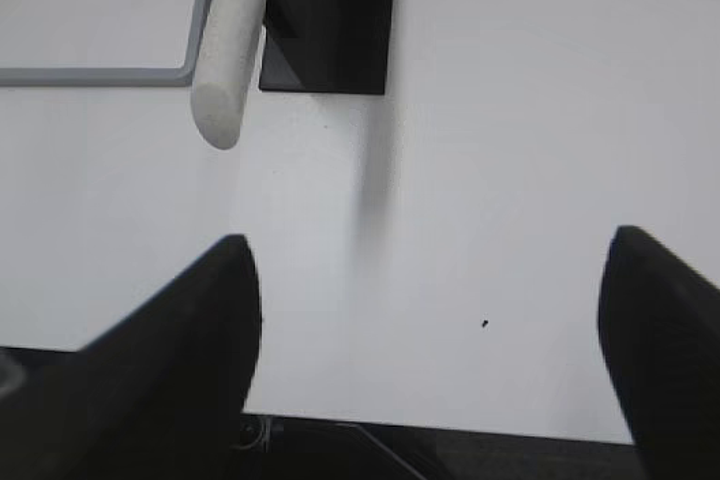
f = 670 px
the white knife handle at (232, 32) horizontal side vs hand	Left
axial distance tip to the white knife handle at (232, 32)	160 millimeters
